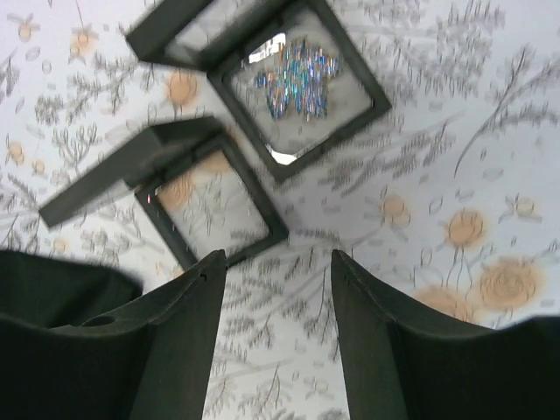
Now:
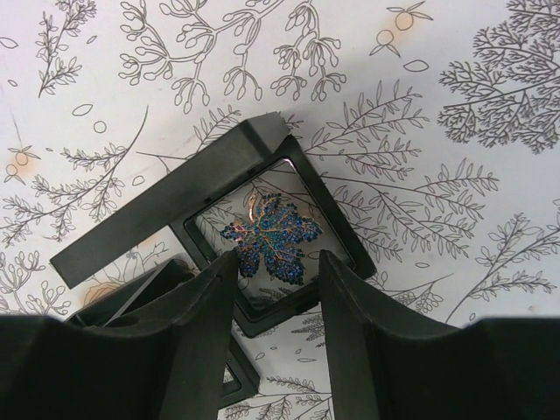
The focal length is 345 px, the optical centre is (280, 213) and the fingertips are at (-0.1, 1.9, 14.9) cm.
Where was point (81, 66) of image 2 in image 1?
out of view
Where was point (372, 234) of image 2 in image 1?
[389, 81]
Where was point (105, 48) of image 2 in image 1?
out of view
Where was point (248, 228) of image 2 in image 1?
[278, 74]
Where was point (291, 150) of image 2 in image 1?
[317, 2]
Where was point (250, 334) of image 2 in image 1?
[281, 179]
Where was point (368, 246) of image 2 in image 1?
[386, 92]
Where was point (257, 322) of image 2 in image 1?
[286, 168]
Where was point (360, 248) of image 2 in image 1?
[379, 89]
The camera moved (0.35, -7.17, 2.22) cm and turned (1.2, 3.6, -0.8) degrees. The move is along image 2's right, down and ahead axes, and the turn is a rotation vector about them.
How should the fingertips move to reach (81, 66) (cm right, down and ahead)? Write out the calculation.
Match in image 1: out of view, so can't triangulate
Estimated depth ≈ 15.5 cm
Right of the camera ≈ -9.1 cm
Down from the camera ≈ -6.7 cm
Offset = (right, down, depth) - fingertips = (-9.1, -6.7, 15.5) - (-0.1, 1.9, 14.9) = (-9.0, -8.6, 0.6) cm
Would closing now pinch that exact spot? no
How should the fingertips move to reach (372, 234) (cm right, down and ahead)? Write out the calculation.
Match in image 1: (389, 81)
Lens distortion: small
Corrected for the turn = (389, 81) rotated by (-1.2, -3.6, 0.8) degrees = (367, 93)
Disparity in y = 93 - 234 = -141 px
Pixels from centre = 93 - 213 = -120 px
Depth = (focal length × move down - pixels from centre × move ahead) / disparity = (345 × (-7.17) - (-120) × 2.22) / (-141) = (-2473.65 - (-266.4)) / (-141) = -2207.25 / (-141) = 15.7 cm
Right of the camera = (x - centre x) × depth / focal length = (372 - 280) × 15.7 / 345 = 4.2 cm
Down from the camera = (y - centre y) × depth / focal length = (234 - 213) × 15.7 / 345 = 1.0 cm
Offset = (right, down, depth) - fingertips = (4.2, 1.0, 15.7) - (-0.1, 1.9, 14.9) = (4.3, -0.9, 0.8) cm
Would closing now pinch that exact spot? maybe
